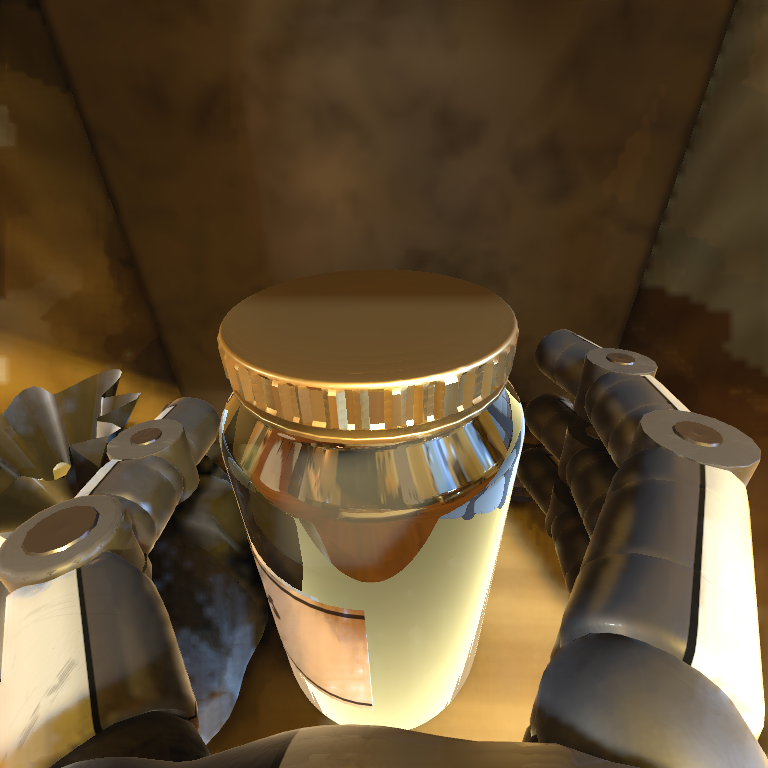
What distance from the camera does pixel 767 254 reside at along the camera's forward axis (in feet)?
0.467

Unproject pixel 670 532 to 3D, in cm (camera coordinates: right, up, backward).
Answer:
(3.6, -1.9, -4.9)

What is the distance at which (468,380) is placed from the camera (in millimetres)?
78

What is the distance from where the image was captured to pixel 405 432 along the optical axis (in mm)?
79

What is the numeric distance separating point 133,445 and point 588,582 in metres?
0.111

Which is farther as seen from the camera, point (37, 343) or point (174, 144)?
point (174, 144)

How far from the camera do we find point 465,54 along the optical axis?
171mm

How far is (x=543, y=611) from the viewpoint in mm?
190

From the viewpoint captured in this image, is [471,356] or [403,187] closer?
[471,356]

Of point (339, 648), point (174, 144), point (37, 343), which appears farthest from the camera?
point (174, 144)

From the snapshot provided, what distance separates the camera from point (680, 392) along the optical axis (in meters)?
0.186

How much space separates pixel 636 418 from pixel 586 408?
1.9 centimetres

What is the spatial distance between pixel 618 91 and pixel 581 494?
0.613 ft

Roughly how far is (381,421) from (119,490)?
0.066 m

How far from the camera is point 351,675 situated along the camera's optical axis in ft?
0.396

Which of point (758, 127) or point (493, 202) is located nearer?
point (758, 127)

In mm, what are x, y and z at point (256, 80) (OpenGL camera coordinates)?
(-59, 141, -179)

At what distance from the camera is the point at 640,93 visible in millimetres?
175

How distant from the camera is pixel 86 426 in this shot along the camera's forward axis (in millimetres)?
132

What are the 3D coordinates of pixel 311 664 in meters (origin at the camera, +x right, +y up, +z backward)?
(-0.024, -0.093, -0.127)

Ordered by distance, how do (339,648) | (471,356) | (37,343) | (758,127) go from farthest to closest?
1. (37,343)
2. (758,127)
3. (339,648)
4. (471,356)

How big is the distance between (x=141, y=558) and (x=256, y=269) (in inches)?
6.93

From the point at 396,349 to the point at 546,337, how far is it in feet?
0.201
